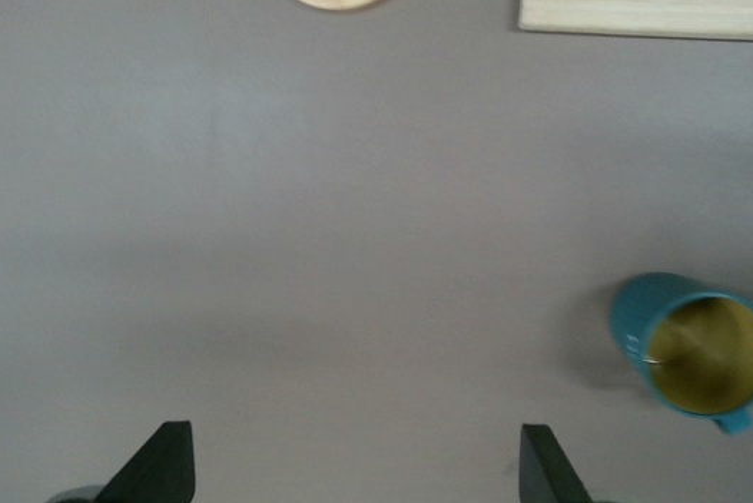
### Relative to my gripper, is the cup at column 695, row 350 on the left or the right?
Going by the photo, right.

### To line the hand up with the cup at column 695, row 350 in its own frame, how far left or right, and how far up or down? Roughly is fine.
Move 0.24 m to the right and 0.04 m down.

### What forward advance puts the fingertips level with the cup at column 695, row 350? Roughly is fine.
Close to 0.26 m.

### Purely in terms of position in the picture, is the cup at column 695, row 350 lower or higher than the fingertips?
The cup at column 695, row 350 is higher in the picture.

